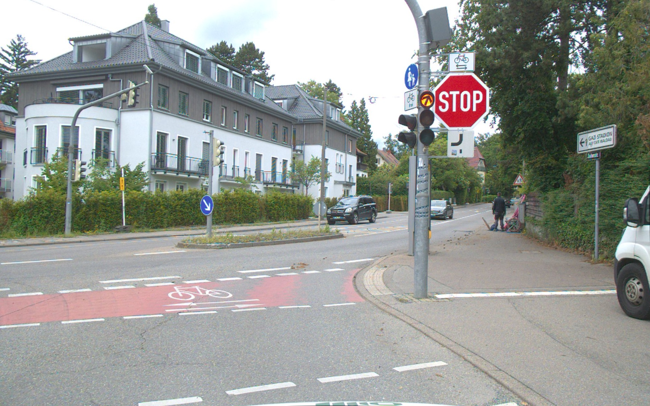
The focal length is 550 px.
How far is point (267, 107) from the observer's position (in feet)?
158

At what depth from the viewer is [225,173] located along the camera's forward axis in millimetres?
43237

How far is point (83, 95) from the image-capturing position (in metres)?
37.7

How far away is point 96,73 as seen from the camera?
120ft

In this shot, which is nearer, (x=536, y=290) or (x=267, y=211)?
(x=536, y=290)

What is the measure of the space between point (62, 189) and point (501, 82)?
23.8m

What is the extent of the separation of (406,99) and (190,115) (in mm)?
32186

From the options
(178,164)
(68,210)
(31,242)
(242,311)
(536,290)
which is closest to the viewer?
(242,311)

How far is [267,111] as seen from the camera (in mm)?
48758

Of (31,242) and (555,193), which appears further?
(31,242)

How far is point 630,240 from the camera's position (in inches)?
301

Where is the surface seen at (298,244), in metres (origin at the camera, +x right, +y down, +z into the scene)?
(-1.08, 1.46, 18.75)

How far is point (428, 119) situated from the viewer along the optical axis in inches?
340

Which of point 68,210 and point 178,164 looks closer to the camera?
point 68,210

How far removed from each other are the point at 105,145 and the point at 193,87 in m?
7.42

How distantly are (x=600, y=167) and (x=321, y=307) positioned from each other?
381 inches

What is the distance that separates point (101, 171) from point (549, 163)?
25.8 metres

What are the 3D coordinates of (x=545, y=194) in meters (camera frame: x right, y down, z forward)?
(7.39, -0.18, 18.76)

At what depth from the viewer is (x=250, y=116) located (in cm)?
4664

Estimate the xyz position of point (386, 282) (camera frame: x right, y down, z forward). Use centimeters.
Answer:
(109, 153, 1058)

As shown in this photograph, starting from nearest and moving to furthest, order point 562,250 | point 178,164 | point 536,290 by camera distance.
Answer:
point 536,290
point 562,250
point 178,164

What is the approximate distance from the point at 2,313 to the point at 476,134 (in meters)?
7.34

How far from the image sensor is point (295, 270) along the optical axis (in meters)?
12.1
